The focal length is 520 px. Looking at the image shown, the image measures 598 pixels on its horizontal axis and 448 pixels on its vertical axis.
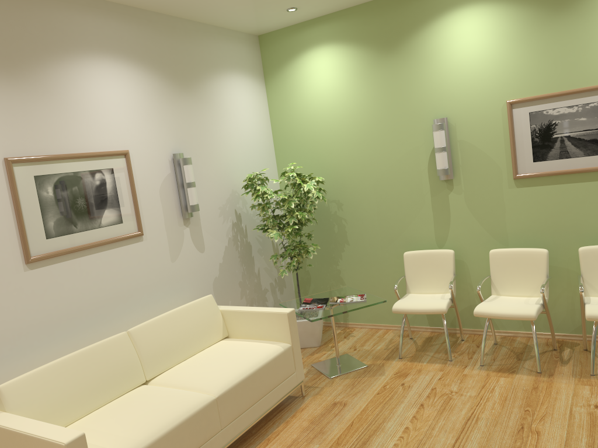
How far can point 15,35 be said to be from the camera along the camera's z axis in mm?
3424

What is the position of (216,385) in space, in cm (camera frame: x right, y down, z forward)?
(-55, 108, 345)

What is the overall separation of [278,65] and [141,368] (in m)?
3.56

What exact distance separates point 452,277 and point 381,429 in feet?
5.62

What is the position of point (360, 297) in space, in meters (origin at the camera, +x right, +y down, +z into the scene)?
(0.55, 0.66, 4.65)

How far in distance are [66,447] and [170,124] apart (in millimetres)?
2870

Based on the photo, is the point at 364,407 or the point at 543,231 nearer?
the point at 364,407

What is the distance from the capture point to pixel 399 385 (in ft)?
13.8

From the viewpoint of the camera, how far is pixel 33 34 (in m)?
3.53

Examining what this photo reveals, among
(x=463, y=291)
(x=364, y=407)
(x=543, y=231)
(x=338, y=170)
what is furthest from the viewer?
(x=338, y=170)

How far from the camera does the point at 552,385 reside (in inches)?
151

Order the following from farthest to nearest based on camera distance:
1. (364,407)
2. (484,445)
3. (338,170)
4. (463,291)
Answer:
(338,170), (463,291), (364,407), (484,445)

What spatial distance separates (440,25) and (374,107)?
0.96 meters

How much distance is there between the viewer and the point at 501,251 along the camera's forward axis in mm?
4640

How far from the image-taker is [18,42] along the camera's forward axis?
3.44 meters

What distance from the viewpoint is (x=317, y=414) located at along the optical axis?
12.8 feet

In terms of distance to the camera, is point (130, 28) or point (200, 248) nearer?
point (130, 28)

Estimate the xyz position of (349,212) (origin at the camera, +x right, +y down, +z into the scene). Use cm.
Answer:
(54, -12, 556)

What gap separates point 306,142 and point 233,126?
855mm

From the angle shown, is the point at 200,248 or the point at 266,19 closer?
the point at 200,248

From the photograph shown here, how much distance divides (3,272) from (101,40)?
1901 mm

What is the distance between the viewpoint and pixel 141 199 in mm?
4245

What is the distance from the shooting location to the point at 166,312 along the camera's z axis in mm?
4005
